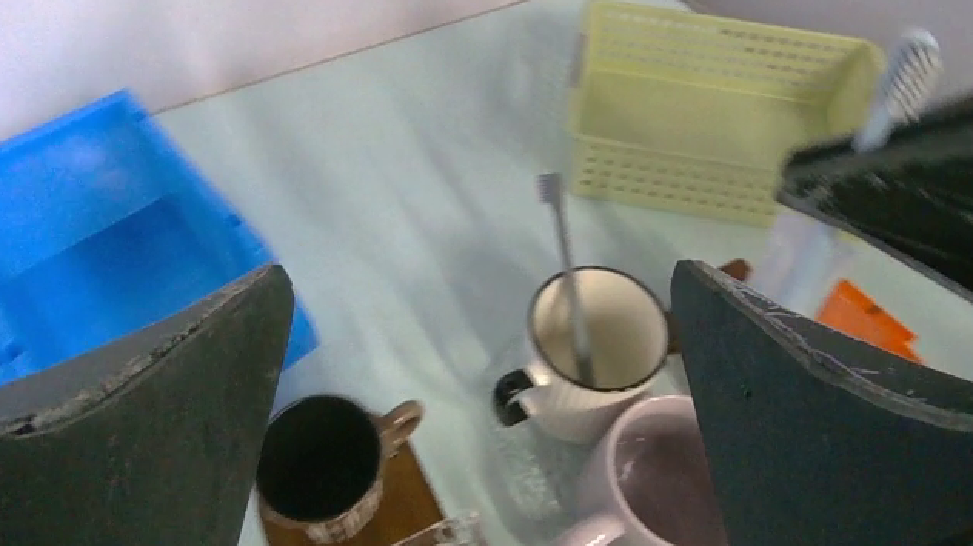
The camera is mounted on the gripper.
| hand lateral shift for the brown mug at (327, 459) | 8.9 cm left. |
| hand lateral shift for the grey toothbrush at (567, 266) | 5.4 cm right. |
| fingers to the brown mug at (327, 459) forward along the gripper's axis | 4.7 cm. |
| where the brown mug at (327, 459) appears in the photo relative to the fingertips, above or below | Below. |
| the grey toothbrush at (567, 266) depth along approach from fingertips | 16.3 cm. |
